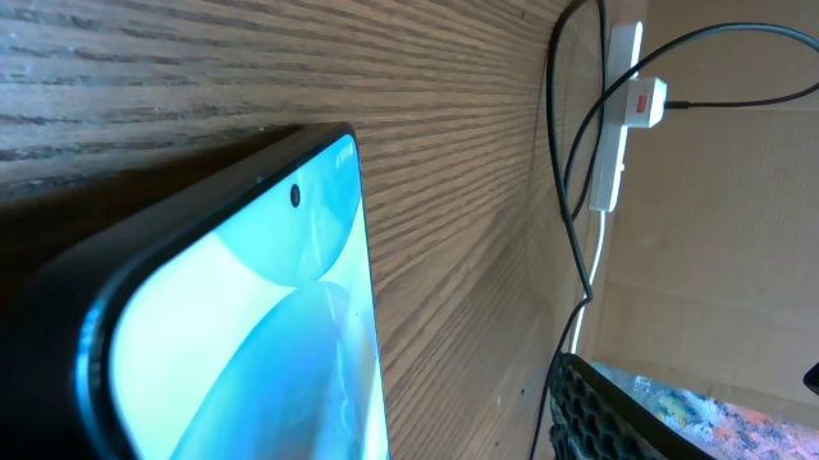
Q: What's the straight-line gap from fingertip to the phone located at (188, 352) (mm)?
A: 58 mm
